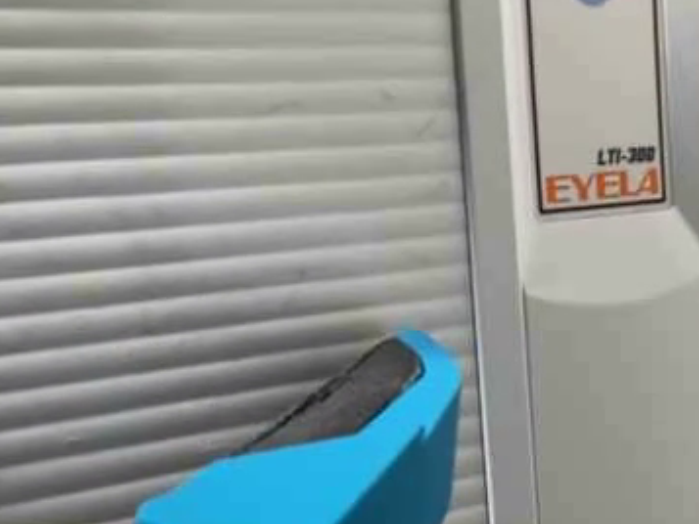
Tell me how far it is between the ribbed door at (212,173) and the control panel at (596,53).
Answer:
Roughly 9.5 cm.
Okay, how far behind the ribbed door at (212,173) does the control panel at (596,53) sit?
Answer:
The control panel at (596,53) is farther by 3.0 cm.
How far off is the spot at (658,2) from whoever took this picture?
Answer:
About 21.0 cm from the camera.
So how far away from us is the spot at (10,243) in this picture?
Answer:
About 16.3 cm.
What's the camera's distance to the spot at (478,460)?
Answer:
Estimated at 19.9 cm.
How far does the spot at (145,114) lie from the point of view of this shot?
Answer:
Depth: 17.1 cm.
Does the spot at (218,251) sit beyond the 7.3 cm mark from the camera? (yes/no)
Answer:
yes
